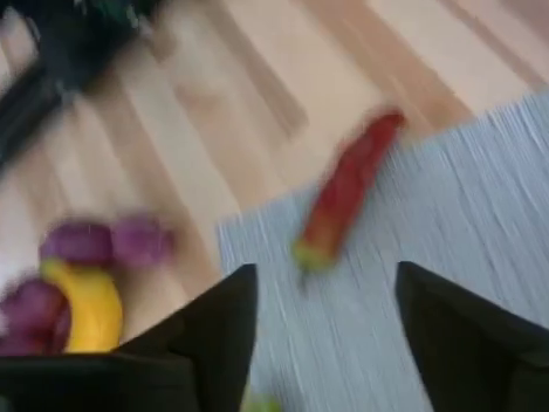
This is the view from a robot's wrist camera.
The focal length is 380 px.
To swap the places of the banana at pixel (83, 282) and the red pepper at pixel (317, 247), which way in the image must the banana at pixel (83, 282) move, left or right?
right
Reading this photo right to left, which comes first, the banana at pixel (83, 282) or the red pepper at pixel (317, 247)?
the red pepper
